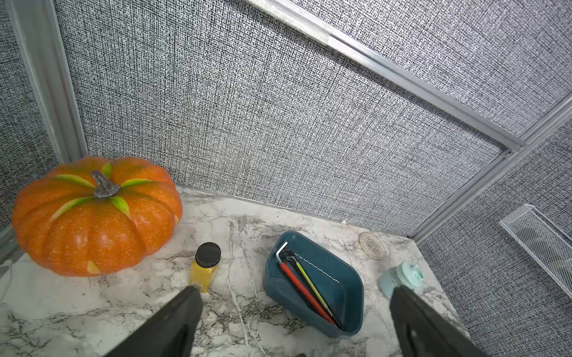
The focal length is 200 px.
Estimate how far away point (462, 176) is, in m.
0.726
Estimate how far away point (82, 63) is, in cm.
41.6
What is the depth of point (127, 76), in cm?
43.9
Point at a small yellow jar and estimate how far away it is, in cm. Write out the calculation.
Pixel: (207, 257)
Edges: (191, 263), (216, 270)
Apparent size = sqrt((216 - 191)^2 + (270 - 263)^2) = 26 px
Actual size: about 4.5 cm
Depth = focal length * actual size / apparent size = 200 * 4.5 / 26 = 34.6 cm
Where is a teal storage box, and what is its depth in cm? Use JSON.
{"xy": [334, 277], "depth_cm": 55.0}
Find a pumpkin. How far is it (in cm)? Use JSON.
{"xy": [96, 216], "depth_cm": 30.8}
